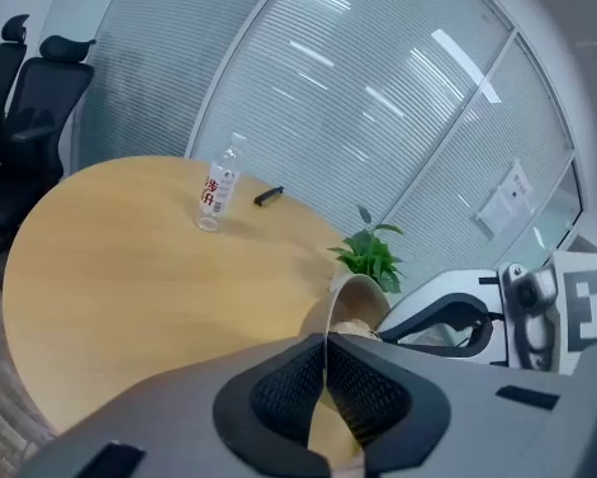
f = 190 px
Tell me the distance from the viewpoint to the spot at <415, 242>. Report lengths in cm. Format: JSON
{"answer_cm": 101.9}
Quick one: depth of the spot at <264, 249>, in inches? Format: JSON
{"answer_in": 19.7}
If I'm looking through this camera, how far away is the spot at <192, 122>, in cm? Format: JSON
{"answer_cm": 85.2}
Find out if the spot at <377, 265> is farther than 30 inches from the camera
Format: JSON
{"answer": false}
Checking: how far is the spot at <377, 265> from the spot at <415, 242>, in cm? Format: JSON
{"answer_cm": 84.1}
